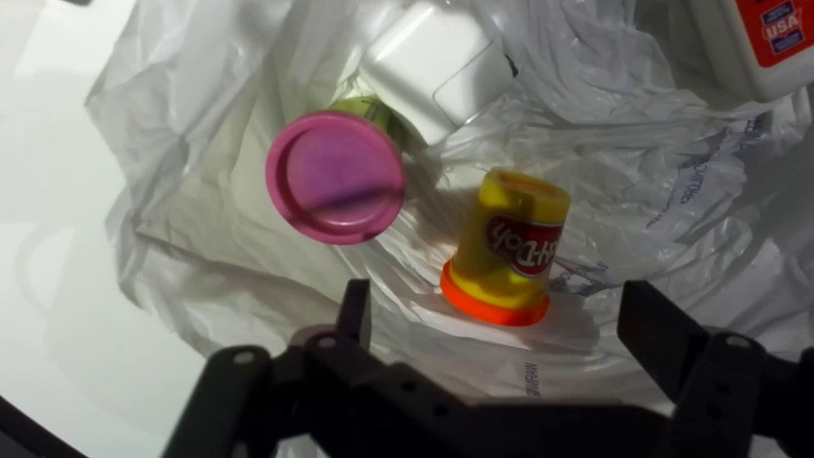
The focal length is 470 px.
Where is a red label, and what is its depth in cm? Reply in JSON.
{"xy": [521, 240], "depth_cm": 17.4}
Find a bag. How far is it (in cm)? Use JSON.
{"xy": [676, 164], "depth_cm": 19.4}
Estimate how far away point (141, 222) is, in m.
0.137
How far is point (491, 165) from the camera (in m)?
0.208
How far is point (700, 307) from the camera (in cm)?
20.8
